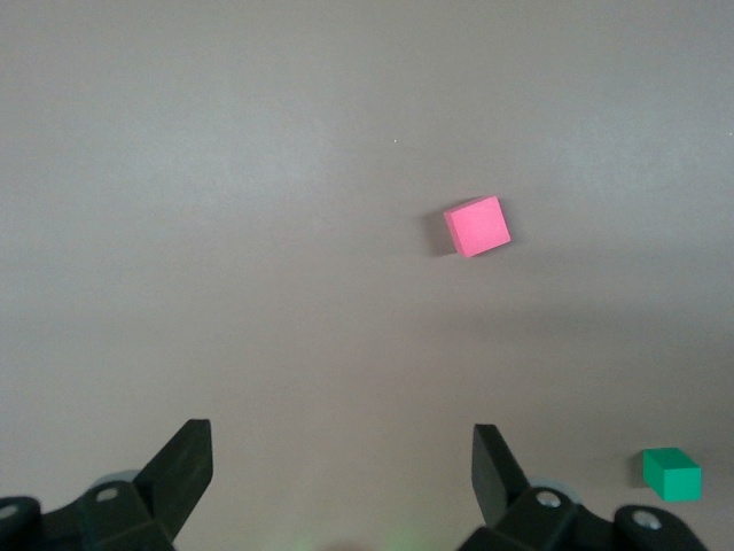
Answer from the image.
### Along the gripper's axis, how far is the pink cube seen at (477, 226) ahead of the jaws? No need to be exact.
The pink cube seen at (477, 226) is 39 cm ahead.

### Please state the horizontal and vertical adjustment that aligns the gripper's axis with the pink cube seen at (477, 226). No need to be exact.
The in-plane displacement from the gripper axis to the pink cube seen at (477, 226) amounts to 14 cm to the right and 9 cm up.

